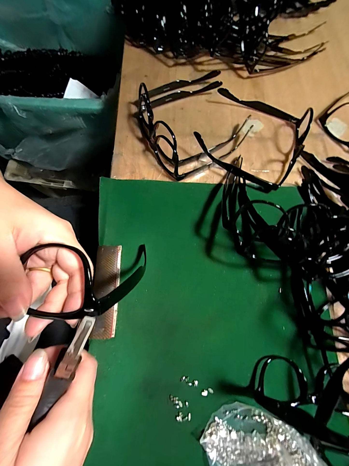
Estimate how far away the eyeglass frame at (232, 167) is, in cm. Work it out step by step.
Edges: (194, 137), (313, 112)
Physical size ~ 19.7 cm
Size in the image = sqrt((313 - 194)**2 + (137 - 112)**2) = 122 px
Focal length ~ 190 px
Depth = focal length * physical size / size in the image = 190 * 19.7 / 122 = 30.7 cm
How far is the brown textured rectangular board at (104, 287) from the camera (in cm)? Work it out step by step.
Edges: (109, 246), (102, 339)
Physical size ~ 12.6 cm
Size in the image = sqrt((109 - 102)**2 + (339 - 246)**2) = 93 px
Depth = focal length * physical size / size in the image = 190 * 12.6 / 93 = 25.7 cm
